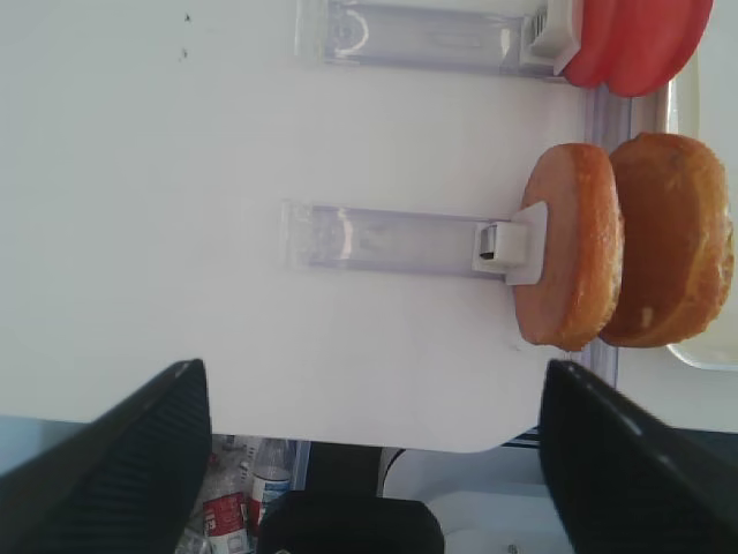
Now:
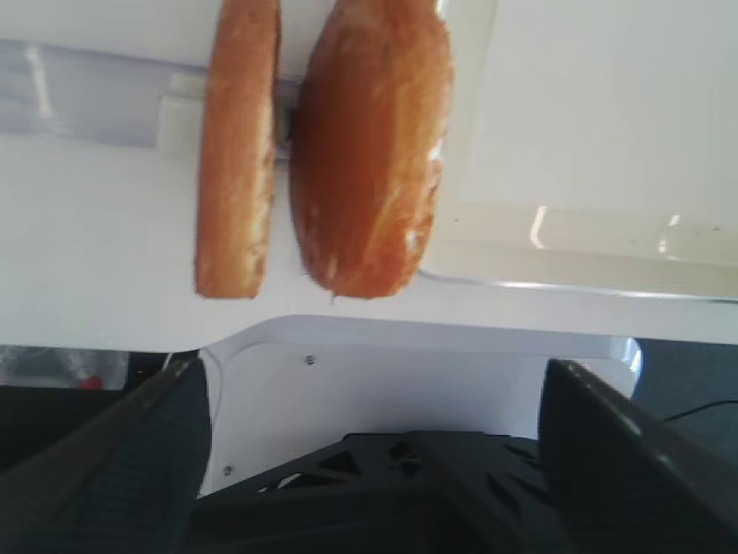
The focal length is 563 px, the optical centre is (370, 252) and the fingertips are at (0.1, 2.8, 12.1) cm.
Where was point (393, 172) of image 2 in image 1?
[702, 222]
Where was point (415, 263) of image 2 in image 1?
[725, 294]
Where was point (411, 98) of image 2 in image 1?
[703, 178]
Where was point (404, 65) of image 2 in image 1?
[693, 161]
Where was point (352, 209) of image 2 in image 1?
[663, 263]
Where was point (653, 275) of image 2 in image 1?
out of view
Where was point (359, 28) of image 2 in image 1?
[637, 160]
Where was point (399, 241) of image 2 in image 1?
[713, 273]
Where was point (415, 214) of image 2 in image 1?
[722, 252]
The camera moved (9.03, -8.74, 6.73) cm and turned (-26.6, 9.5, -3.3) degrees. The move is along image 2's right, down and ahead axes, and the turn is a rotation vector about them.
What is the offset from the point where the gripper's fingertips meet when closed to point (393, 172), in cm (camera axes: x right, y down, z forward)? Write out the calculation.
Same point in image 1: (702, 222)
Lens distortion: small
Corrected for the turn = (702, 222) rotated by (26.6, -9.5, 3.3) degrees = (628, -34)
Disparity in x = 628 - 393 = 235 px
Pixels from centre = 628 - 370 = 258 px
Depth = (focal length * move right - pixels from centre * move ahead) / disparity = (563 * 9.03 - 258 * 6.73) / 235 = (5083.89 - 1736.34) / 235 = 3347.55 / 235 = 14.2 cm
Right of the camera = (x - centre x) * depth / focal length = (393 - 370) * 14.2 / 563 = 0.6 cm
Down from the camera = (y - centre y) * depth / focal length = (172 - 252) * 14.2 / 563 = -2.0 cm
From the fingertips = (right, down, depth) - fingertips = (0.6, -2.0, 14.2) - (0.1, 2.8, 12.1) = (0.5, -4.8, 2.1) cm
If I closed now, would that point be between the fingertips? no
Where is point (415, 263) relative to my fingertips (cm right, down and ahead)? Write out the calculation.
Same point in image 1: (725, 294)
Lens distortion: small
Corrected for the turn = (725, 294) rotated by (26.6, -9.5, 3.3) degrees = (628, 47)
Disparity in y = 47 - 263 = -216 px
Pixels from centre = 47 - 252 = -205 px
Depth = (focal length * move down - pixels from centre * move ahead) / disparity = (563 * (-8.74) - (-205) * 6.73) / (-216) = (-4920.62 - (-1379.65)) / (-216) = -3540.97 / (-216) = 16.4 cm
Right of the camera = (x - centre x) * depth / focal length = (415 - 370) * 16.4 / 563 = 1.3 cm
Down from the camera = (y - centre y) * depth / focal length = (263 - 252) * 16.4 / 563 = 0.3 cm
From the fingertips = (right, down, depth) - fingertips = (1.3, 0.3, 16.4) - (0.1, 2.8, 12.1) = (1.2, -2.5, 4.3) cm
If I closed now, would that point be between the fingertips? no
